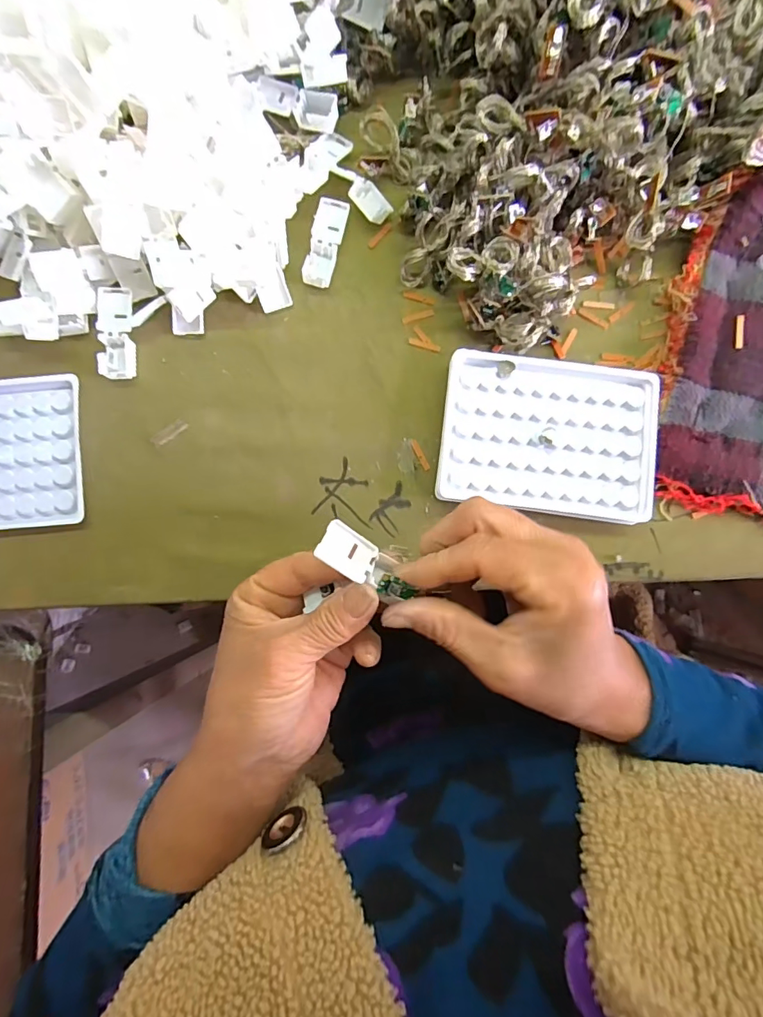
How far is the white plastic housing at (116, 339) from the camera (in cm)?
30.4
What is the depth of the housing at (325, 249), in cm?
31.6
